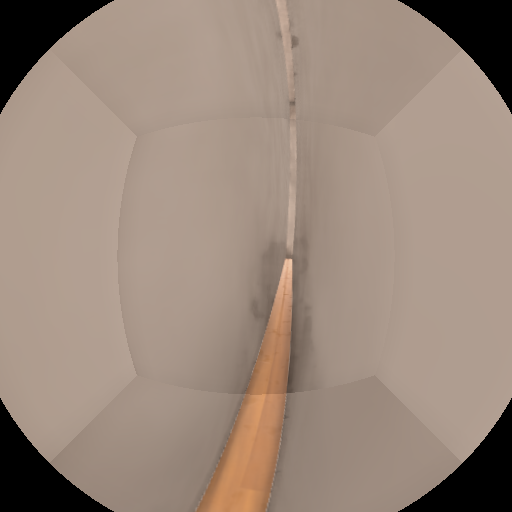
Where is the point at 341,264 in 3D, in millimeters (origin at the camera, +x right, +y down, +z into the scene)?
(70, 7, 132)

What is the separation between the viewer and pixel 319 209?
264mm

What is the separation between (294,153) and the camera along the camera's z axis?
2786 millimetres

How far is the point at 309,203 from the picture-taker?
1.427ft

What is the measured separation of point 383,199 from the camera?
6.4 cm

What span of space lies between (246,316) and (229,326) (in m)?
0.11

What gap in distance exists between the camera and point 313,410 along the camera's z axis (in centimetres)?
11.7

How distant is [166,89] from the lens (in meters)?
0.07

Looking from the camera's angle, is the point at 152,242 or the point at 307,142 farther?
the point at 307,142

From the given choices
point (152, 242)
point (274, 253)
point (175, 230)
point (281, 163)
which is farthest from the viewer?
point (281, 163)

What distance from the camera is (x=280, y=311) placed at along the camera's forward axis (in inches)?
38.75

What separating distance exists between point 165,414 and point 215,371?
111 mm

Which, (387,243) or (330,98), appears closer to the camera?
(387,243)

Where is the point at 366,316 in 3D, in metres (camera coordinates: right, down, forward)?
(0.056, 0.031, 0.074)

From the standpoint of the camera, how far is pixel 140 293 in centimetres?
8.2

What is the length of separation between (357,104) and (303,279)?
44.1 cm

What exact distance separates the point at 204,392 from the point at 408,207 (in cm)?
24.0

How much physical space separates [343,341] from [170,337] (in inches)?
4.78

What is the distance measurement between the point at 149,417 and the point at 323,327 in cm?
17.7

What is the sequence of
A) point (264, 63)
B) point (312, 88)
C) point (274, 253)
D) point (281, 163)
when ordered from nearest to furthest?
point (312, 88), point (264, 63), point (274, 253), point (281, 163)

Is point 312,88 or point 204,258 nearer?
point 204,258

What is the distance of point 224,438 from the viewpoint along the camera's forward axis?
222 mm

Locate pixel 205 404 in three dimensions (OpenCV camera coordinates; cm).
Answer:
(-6.2, 18.3, 15.7)
